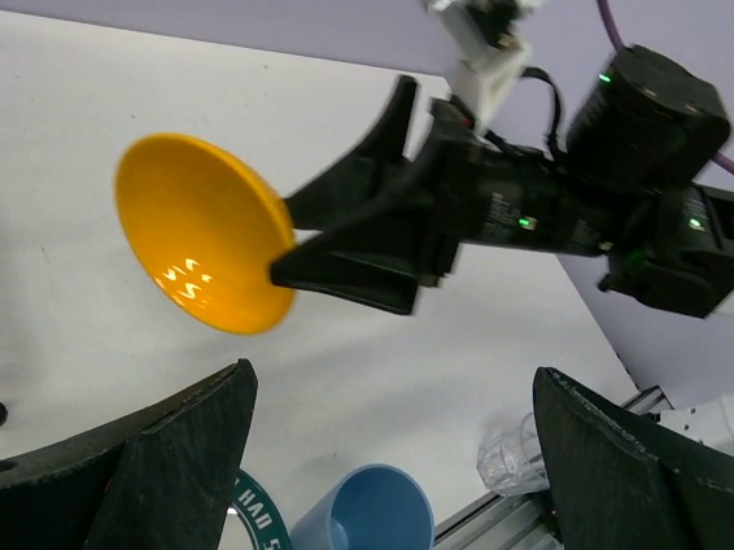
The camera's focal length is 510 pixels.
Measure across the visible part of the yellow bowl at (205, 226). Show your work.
True size ≈ 12.3 cm
Edge pixels: (128, 151), (287, 310)
Apparent size = √((287 − 128)² + (310 − 151)²) = 225 px
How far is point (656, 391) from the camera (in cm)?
85.9
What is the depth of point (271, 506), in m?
0.433
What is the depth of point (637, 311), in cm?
86.3
